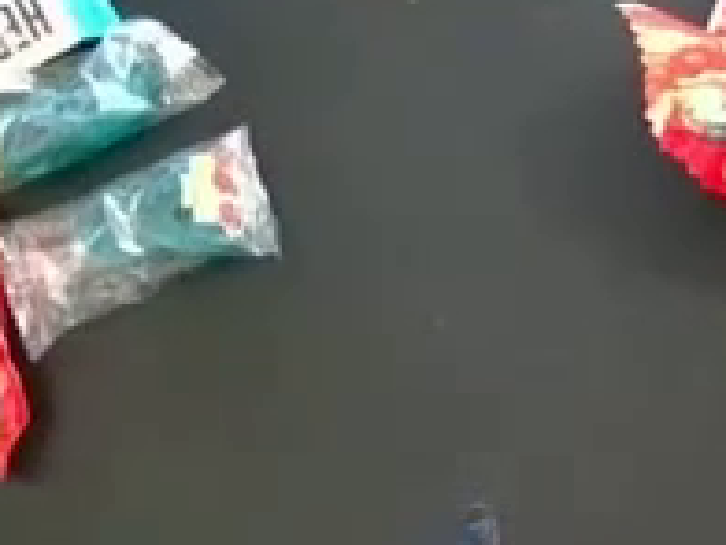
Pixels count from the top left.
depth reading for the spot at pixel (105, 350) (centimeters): 31.7
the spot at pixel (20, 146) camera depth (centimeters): 32.2
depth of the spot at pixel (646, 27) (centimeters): 26.3
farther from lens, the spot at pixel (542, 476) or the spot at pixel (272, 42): spot at pixel (272, 42)
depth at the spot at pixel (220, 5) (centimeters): 32.5
